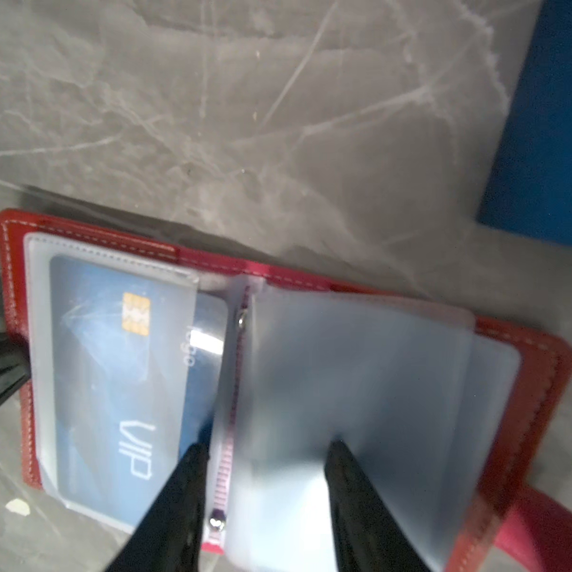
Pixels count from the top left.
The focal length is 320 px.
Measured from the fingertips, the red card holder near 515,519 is seventy-one millimetres away.
